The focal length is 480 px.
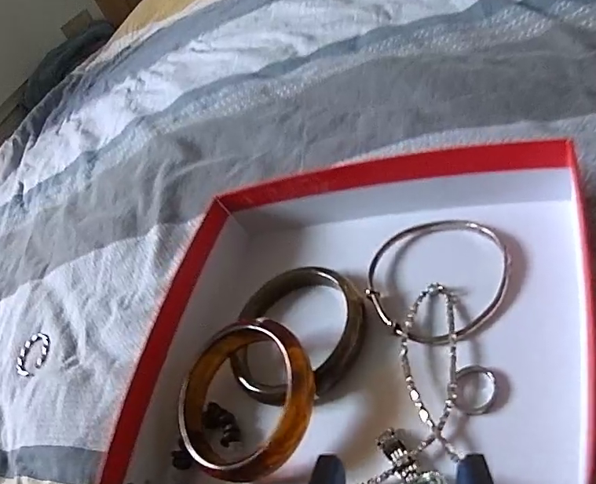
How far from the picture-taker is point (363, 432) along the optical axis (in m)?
0.19

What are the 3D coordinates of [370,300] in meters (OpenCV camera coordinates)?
(0.035, 0.028, 0.229)

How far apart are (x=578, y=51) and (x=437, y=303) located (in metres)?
0.25

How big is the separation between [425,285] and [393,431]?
0.07 meters

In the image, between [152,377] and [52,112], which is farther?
[52,112]

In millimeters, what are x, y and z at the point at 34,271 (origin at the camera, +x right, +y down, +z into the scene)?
(-291, 17, 473)

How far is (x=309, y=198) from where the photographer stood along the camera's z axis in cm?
27.3

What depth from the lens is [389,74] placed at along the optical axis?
388 millimetres

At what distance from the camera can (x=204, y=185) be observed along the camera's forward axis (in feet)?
1.27

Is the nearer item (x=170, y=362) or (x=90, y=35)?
(x=170, y=362)

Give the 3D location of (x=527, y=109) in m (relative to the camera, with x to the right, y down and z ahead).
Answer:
(0.139, -0.091, 0.276)

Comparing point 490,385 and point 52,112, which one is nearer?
point 490,385

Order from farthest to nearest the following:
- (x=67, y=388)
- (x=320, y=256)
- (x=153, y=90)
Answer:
1. (x=153, y=90)
2. (x=67, y=388)
3. (x=320, y=256)

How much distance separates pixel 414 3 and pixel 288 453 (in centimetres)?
51.5

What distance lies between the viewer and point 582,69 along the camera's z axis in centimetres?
28.7

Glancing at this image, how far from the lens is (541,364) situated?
0.17 metres

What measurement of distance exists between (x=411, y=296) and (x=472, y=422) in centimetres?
7.0

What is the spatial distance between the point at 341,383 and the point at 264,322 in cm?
4.5

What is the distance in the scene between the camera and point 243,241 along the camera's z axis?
30.2 centimetres

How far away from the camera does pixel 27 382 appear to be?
1.100ft

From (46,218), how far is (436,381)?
1.816 feet

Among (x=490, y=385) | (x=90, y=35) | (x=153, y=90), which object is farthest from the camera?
(x=90, y=35)

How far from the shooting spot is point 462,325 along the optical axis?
7.76 inches
